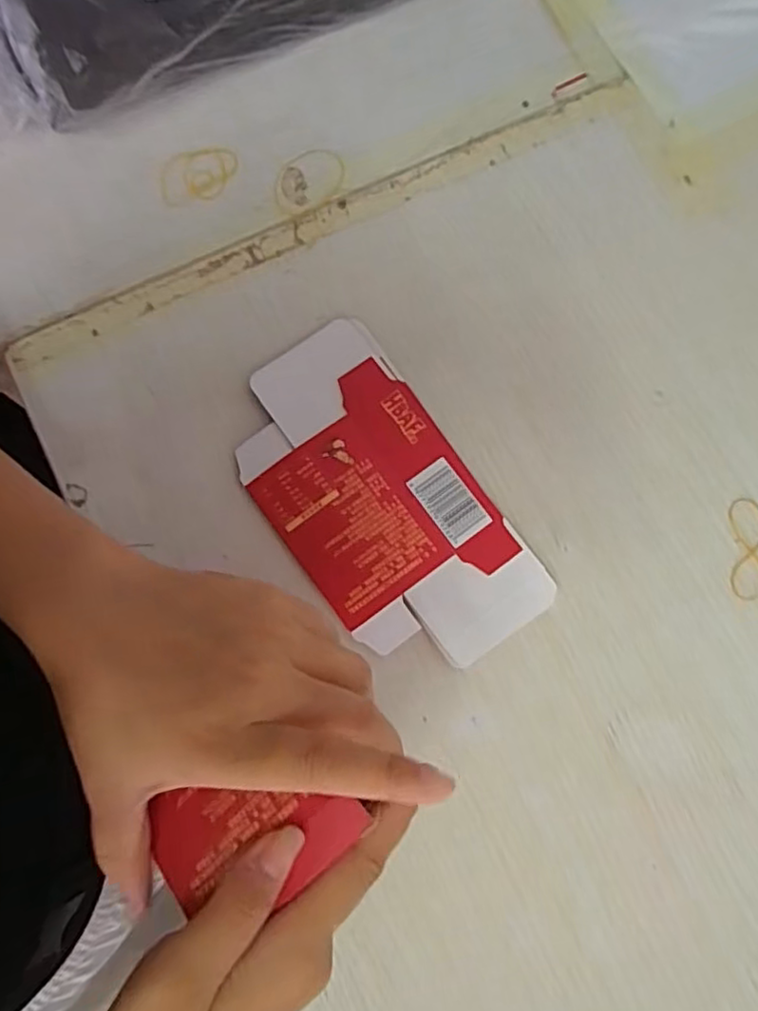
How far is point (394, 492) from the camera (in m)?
0.352
